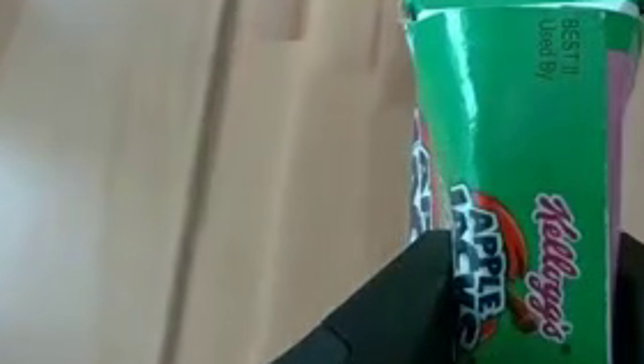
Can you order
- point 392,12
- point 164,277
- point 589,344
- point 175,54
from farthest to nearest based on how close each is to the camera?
point 392,12 → point 175,54 → point 164,277 → point 589,344

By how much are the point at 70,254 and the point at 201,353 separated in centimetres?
15.0

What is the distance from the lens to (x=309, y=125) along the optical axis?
44.6 centimetres

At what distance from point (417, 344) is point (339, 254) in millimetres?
347

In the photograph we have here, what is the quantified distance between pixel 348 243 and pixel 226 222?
73 millimetres

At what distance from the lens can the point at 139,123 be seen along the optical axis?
0.301 meters

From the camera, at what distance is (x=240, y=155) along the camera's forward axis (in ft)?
1.486

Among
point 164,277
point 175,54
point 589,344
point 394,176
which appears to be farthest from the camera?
point 394,176

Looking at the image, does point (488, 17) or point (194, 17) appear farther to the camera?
point (194, 17)

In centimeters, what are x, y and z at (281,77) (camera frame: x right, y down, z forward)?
(-2.2, -6.4, 46.1)

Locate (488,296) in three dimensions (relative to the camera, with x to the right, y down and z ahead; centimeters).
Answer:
(1.9, 1.3, 8.3)

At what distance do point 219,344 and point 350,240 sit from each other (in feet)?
0.290

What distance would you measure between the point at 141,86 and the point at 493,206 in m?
0.242

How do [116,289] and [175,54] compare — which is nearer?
[116,289]

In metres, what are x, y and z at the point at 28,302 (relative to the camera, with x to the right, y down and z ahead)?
(-0.101, 0.042, 0.290)

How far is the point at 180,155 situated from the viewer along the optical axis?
0.292 meters

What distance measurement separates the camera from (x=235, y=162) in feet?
1.484

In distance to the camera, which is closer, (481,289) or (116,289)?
(481,289)

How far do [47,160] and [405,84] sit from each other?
0.672 feet

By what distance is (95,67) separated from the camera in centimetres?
31.4

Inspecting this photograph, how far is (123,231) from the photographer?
289 mm

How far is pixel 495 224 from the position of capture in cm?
8.4

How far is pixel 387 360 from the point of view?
68 millimetres
